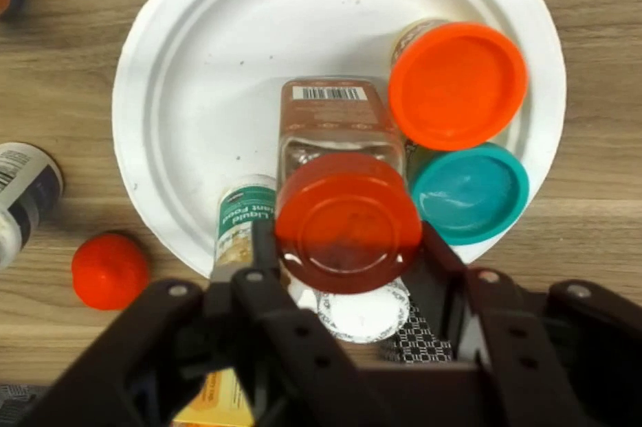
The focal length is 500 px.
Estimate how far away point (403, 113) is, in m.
0.204
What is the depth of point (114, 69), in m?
0.260
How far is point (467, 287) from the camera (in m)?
0.121
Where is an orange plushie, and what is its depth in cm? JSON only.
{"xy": [108, 272], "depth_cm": 27.6}
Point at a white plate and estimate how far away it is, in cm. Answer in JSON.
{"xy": [235, 36], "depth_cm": 24.2}
